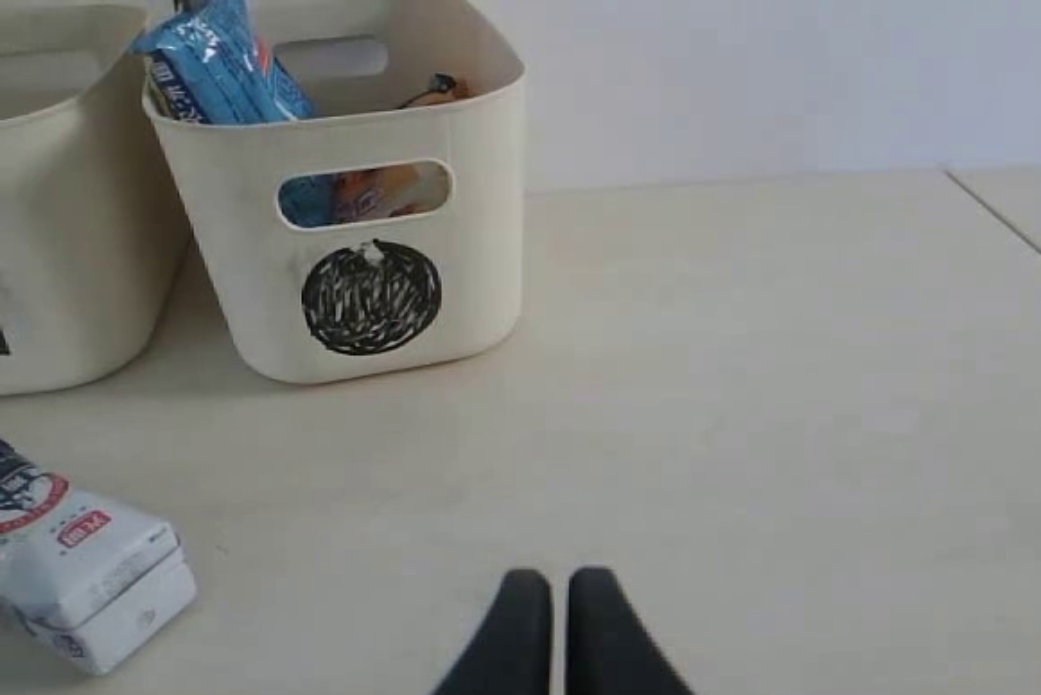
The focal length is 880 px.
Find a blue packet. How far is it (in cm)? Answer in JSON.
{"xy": [212, 72], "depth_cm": 41.7}
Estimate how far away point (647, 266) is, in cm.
57.0
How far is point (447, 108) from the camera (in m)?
0.388
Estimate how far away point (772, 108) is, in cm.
64.2
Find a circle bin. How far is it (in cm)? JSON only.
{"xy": [453, 300], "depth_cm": 45.5}
